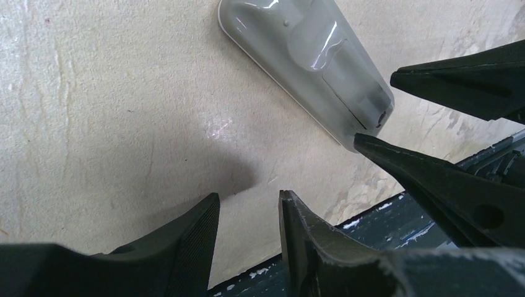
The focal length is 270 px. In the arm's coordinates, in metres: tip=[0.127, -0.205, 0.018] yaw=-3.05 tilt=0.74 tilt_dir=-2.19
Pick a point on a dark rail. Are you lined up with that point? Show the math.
Dark rail: pixel (396, 229)
Where the gripper would land, going straight down: (242, 186)
Offset right in the picture ≈ 0.179 m
Offset up in the picture ≈ -0.093 m
Picture right, in the arm's axes = (cos(yaw), sin(yaw)) = (cos(-3.05), sin(-3.05)) = (-0.996, -0.091)
Picture up, in the arm's axes = (-sin(yaw), cos(yaw)) = (0.091, -0.996)
Move = offset right × picture right + offset up × picture up = 0.179 × (-0.996, -0.091) + (-0.093) × (0.091, -0.996) = (-0.187, 0.076) m
Goal = tip + move = (0.127, -0.205) + (-0.187, 0.076) = (-0.060, -0.129) m
Length of the move = √((-0.187)² + 0.076²) = 0.202 m
Lined up (within 0.02 m)? 0.202 ≥ 0.02, so no
